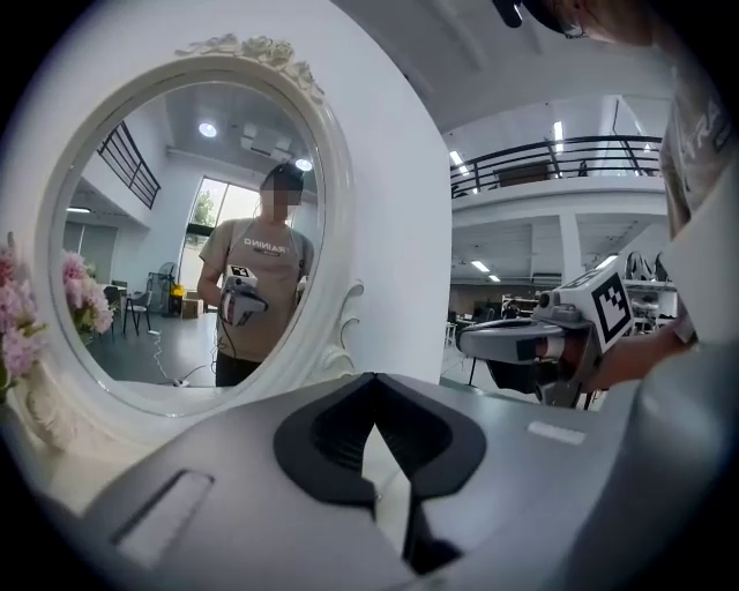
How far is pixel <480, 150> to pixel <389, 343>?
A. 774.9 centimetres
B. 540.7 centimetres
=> B
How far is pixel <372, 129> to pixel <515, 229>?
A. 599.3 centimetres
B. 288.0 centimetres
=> B
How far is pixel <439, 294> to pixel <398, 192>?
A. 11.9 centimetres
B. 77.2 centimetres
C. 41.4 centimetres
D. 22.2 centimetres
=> C
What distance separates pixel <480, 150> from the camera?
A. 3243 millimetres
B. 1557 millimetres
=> A
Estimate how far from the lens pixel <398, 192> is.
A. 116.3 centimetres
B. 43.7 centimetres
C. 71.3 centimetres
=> B
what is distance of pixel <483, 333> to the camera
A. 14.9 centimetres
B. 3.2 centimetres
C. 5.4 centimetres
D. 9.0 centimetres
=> A
